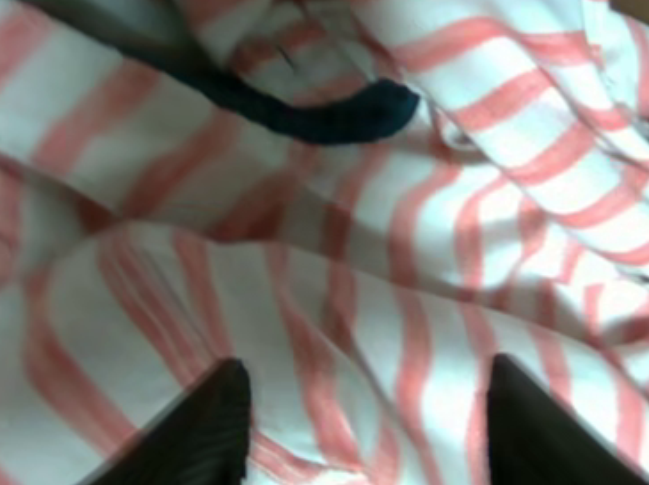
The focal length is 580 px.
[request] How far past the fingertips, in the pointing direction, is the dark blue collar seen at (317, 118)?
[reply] 8 cm from the fingertips.
